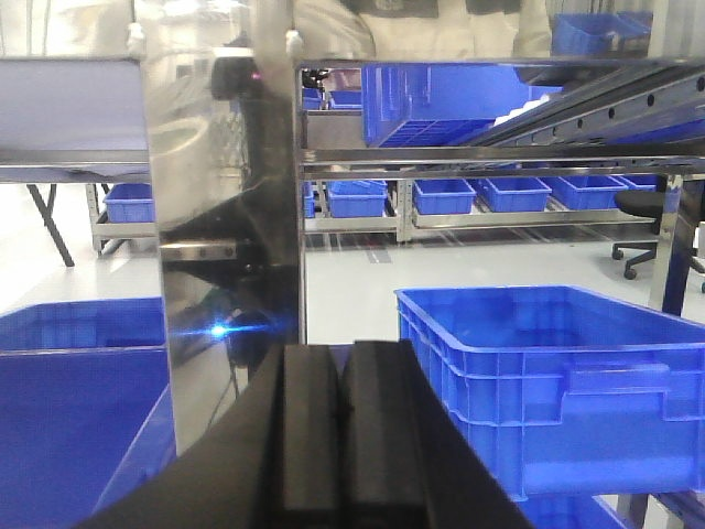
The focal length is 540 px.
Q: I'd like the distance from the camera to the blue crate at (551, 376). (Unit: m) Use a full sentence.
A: The z-distance from the camera to the blue crate at (551, 376) is 0.497 meters.
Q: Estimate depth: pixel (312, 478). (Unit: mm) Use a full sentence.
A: The range from the camera to pixel (312, 478) is 78 millimeters.
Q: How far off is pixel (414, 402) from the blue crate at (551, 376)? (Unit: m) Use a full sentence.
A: distance from the blue crate at (551, 376) to pixel (414, 402) is roughly 0.452 meters
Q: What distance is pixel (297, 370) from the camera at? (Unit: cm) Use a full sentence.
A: The distance from the camera to pixel (297, 370) is 10.3 centimeters.
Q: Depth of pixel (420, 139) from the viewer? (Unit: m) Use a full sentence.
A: Relative to the camera, pixel (420, 139) sits at a depth of 0.749 meters.
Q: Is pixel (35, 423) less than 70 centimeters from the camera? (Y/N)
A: Y
